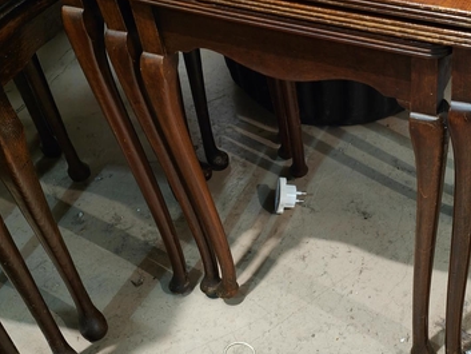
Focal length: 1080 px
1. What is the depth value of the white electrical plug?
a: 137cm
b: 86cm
a
